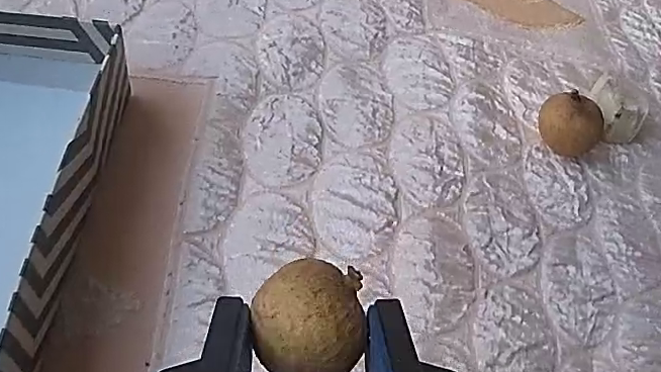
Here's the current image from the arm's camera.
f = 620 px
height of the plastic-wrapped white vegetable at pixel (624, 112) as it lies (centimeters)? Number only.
1.8
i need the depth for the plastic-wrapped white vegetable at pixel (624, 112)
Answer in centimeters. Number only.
24.1
